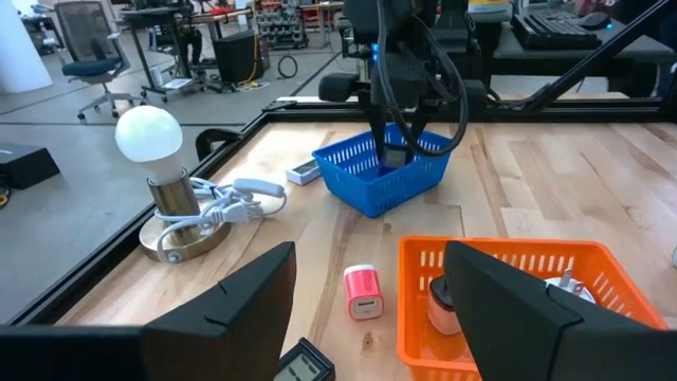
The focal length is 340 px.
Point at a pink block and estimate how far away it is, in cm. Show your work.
Position in the image: (364, 293)
Endpoints: (357, 265), (368, 318)
Size in the image = sqrt((368 - 357)^2 + (318 - 265)^2) = 54 px
Physical size: about 4.4 cm
Distance from the camera = focal length * physical size / size in the image = 340 * 4.4 / 54 = 27.7 cm
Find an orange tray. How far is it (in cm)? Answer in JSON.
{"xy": [520, 247], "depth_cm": 25.9}
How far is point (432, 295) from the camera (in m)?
0.257
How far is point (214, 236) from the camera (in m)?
0.372
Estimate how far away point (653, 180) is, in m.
0.425
